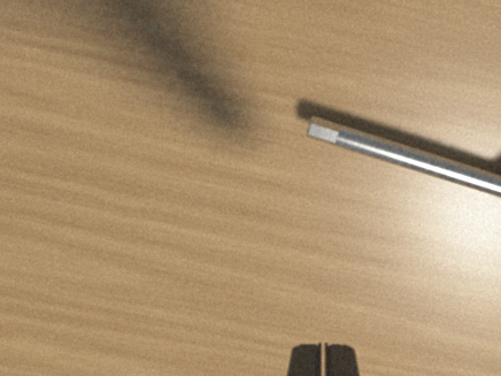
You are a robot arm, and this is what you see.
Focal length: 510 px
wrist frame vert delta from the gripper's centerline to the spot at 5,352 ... Down 6 cm
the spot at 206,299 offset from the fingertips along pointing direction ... 8 cm
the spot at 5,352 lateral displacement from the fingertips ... Left 14 cm
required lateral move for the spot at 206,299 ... Left
